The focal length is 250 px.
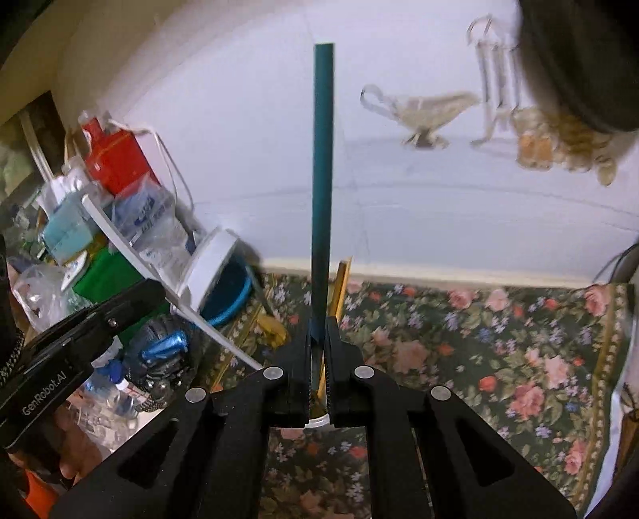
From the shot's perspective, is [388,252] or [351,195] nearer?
[351,195]

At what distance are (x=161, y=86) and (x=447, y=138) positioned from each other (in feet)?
1.414

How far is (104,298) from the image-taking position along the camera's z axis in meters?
0.330

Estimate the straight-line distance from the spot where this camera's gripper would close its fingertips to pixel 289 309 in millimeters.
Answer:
337

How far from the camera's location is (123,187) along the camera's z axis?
379 mm

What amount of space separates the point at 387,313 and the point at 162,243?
16.18 inches

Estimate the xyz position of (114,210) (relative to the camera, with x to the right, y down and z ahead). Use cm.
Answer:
(-35.7, -9.6, 33.3)

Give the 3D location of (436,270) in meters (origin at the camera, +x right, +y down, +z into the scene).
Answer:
(0.202, 0.010, 0.364)

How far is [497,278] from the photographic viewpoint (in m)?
0.316

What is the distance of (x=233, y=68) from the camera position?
23.2cm

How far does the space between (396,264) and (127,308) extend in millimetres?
374

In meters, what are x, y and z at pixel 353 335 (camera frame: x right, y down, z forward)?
(0.066, 0.114, 0.381)

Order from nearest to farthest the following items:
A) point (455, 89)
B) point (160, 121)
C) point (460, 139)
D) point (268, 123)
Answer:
point (455, 89) → point (460, 139) → point (268, 123) → point (160, 121)

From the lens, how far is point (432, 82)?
0.180 metres

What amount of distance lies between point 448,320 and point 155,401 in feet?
1.740

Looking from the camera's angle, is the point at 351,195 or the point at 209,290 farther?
the point at 209,290

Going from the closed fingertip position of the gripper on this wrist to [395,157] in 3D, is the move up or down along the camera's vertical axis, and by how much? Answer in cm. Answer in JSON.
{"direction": "up", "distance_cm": 16.4}

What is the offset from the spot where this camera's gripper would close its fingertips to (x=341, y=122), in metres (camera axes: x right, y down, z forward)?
(0.034, -0.204, 0.126)

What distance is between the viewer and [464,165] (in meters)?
0.233

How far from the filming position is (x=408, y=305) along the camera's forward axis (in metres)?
0.385

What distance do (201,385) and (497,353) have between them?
19.67 inches

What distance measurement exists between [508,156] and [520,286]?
0.216m

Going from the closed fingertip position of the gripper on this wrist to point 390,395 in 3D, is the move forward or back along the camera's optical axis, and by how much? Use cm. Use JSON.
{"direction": "back", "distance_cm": 6.3}

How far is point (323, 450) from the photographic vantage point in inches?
10.30

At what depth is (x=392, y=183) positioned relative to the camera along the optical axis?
29.2cm

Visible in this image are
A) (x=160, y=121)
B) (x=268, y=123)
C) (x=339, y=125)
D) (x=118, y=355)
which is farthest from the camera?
(x=118, y=355)

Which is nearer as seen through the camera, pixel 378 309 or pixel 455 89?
pixel 455 89
